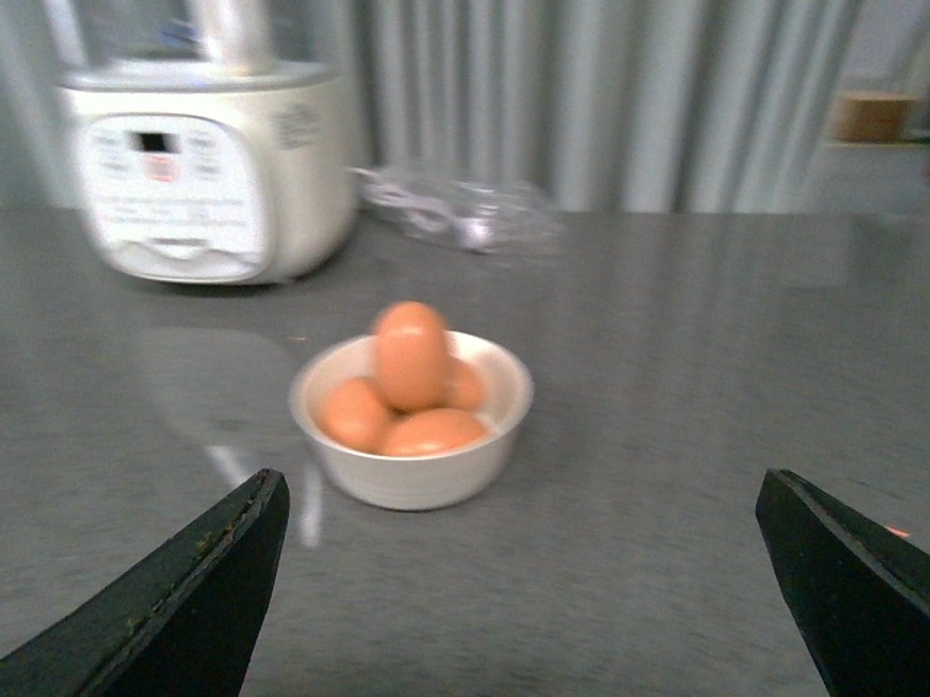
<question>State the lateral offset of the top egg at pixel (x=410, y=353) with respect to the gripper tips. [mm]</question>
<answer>36 mm left</answer>
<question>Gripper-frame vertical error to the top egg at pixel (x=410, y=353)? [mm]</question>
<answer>73 mm down</answer>
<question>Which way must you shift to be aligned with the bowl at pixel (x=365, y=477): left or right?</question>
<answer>left</answer>
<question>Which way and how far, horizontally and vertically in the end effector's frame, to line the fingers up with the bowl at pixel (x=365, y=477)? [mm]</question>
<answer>56 mm left / 116 mm down</answer>
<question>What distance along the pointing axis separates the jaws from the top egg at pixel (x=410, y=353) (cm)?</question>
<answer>17.3 cm</answer>
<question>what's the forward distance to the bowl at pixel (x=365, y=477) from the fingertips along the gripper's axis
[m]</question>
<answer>0.131 m</answer>
